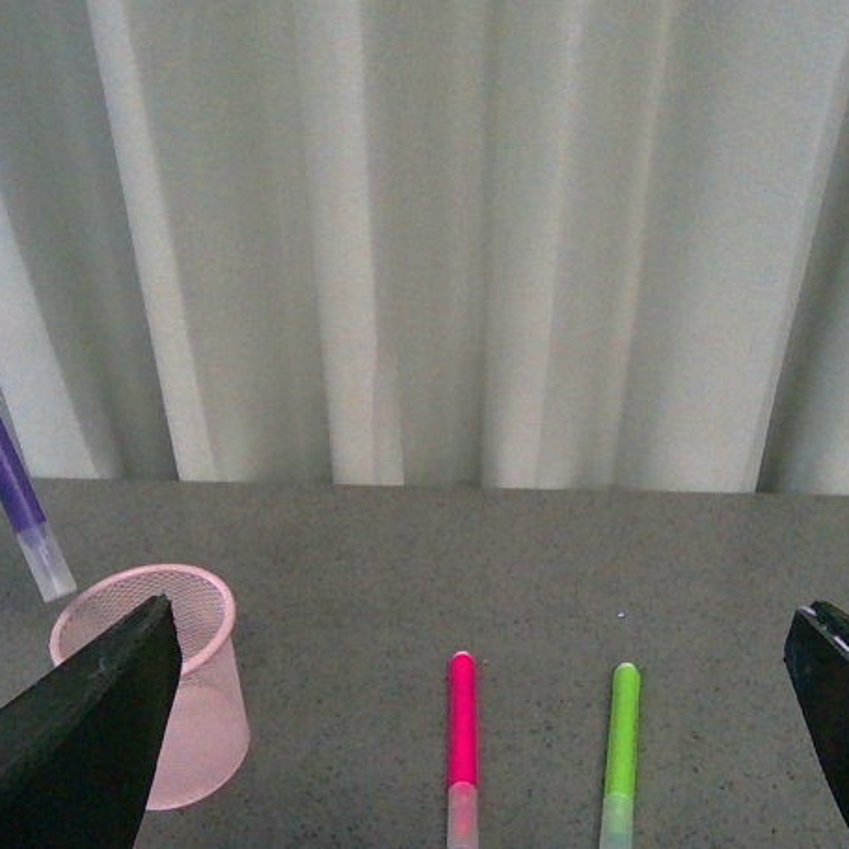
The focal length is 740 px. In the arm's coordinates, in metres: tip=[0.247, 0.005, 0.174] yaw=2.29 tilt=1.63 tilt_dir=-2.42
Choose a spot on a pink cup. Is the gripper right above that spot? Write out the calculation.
Pink cup: at (205, 745)
Going straight down, the gripper lands: below the picture
Error right in the picture: about -0.119 m
Error up in the picture: about 0.187 m
Picture right, in the arm's axes = (cos(yaw), sin(yaw)) = (cos(2.29), sin(2.29)) = (-0.659, 0.752)
Picture up, in the arm's axes = (-sin(yaw), cos(yaw)) = (-0.752, -0.659)
Move = error right * picture right + error up * picture up = -0.119 * (-0.659, 0.752) + 0.187 * (-0.752, -0.659) = (-0.062, -0.213) m
Target = tip + move = (0.247, 0.005) + (-0.062, -0.213) = (0.185, -0.208) m
Length of the move = sqrt((-0.062)^2 + (-0.213)^2) = 0.222 m
Lined up (within 0.02 m)? 0.222 >= 0.02, so no
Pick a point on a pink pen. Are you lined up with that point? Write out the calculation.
Pink pen: at (460, 773)
Going straight down, the gripper lands: below the picture
Error right in the picture: about 0.010 m
Error up in the picture: about 0.196 m
Picture right, in the arm's axes = (cos(yaw), sin(yaw)) = (cos(2.29), sin(2.29)) = (-0.659, 0.752)
Picture up, in the arm's axes = (-sin(yaw), cos(yaw)) = (-0.752, -0.659)
Move = error right * picture right + error up * picture up = 0.010 * (-0.659, 0.752) + 0.196 * (-0.752, -0.659) = (-0.154, -0.122) m
Target = tip + move = (0.247, 0.005) + (-0.154, -0.122) = (0.093, -0.117) m
Length of the move = sqrt((-0.154)^2 + (-0.122)^2) = 0.196 m
Lined up (within 0.02 m)? 0.196 >= 0.02, so no
